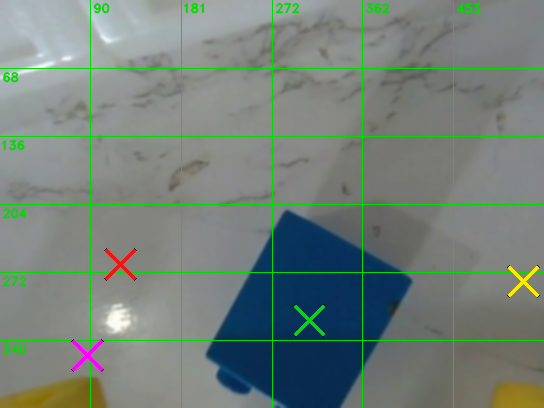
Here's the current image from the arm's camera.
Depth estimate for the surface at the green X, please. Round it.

~10 cm

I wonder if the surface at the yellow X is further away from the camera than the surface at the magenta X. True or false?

false

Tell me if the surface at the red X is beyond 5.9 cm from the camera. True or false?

true

